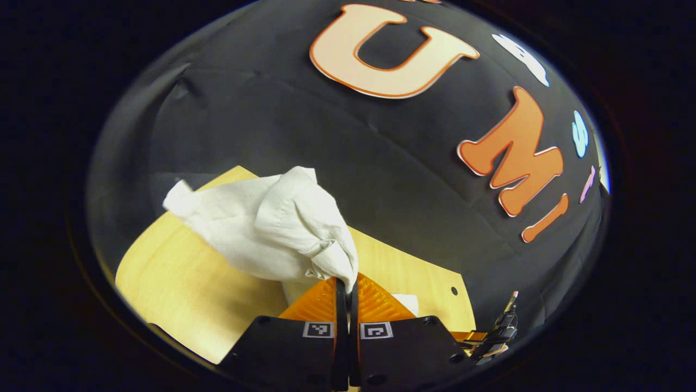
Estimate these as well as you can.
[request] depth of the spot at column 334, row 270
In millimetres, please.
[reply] Roughly 118 millimetres from the viewpoint.
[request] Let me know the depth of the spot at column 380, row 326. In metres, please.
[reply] Approximately 0.062 metres.
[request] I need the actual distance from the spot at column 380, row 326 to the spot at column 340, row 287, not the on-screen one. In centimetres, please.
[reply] Best guess: 5.7 centimetres.
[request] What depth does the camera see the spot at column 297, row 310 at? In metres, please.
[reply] Looks like 0.083 metres.
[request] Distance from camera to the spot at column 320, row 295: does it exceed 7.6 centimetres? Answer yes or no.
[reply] yes
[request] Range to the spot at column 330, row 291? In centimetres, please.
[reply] Approximately 10.9 centimetres.
